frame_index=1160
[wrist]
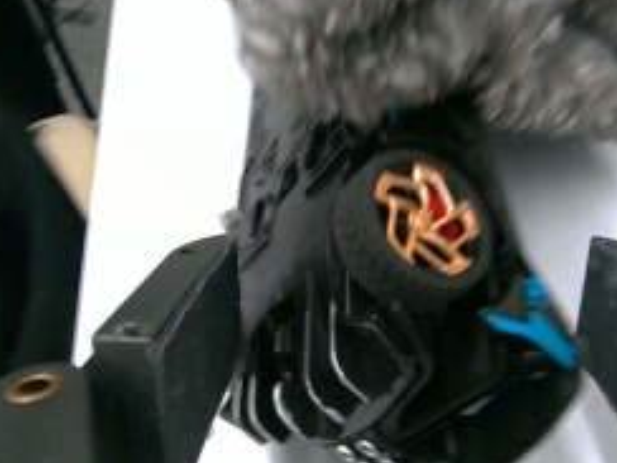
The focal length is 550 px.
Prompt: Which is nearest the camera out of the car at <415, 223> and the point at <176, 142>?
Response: The car at <415, 223> is in front.

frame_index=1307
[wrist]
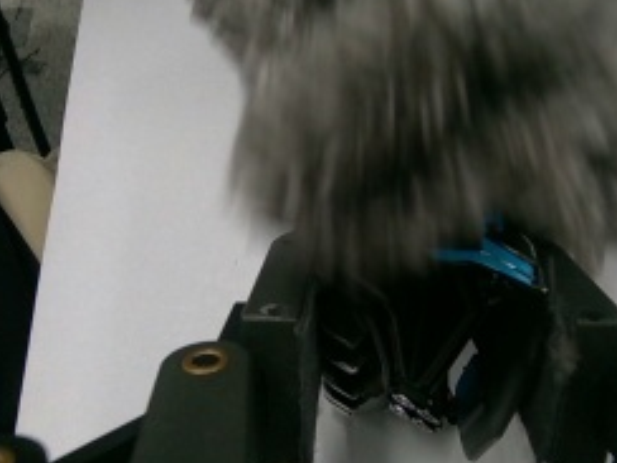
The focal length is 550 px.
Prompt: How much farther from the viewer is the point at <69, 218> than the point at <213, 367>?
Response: Roughly 3.9 inches.

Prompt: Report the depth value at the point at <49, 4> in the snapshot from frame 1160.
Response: About 48.7 inches from the camera.

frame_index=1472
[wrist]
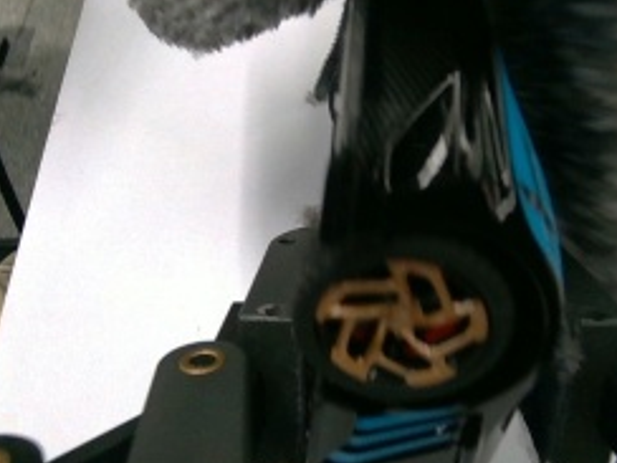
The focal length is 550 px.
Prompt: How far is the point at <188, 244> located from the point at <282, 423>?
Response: Around 5.7 inches.

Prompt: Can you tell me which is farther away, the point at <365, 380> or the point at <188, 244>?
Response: The point at <188, 244> sits farther back.

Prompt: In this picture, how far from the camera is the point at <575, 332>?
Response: Maybe 2.6 inches.

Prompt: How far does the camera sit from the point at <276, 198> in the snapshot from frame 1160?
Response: About 4.0 inches from the camera.

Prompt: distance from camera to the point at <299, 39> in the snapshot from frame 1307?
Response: 2.5 inches from the camera.

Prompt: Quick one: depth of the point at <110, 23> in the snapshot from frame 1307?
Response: Approximately 8.4 inches.

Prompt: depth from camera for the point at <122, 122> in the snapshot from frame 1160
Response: Estimated at 7.0 inches.

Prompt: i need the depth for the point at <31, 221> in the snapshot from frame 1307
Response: The camera is 11.0 inches from the point at <31, 221> in the snapshot from frame 1307.

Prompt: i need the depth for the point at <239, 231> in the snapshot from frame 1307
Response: Somewhere near 6.2 inches.

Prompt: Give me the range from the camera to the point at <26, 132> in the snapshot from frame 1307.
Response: About 43.3 inches from the camera.

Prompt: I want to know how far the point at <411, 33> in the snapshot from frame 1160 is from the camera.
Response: The depth is 3.6 inches.

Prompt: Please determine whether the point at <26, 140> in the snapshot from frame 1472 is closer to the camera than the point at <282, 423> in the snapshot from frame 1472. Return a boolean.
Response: false

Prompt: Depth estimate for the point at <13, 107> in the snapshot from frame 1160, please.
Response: It's about 18.1 inches away.

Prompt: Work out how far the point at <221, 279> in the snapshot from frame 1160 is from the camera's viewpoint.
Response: Looks like 3.3 inches.

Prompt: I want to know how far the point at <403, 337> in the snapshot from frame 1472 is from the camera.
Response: Close to 2.7 inches.

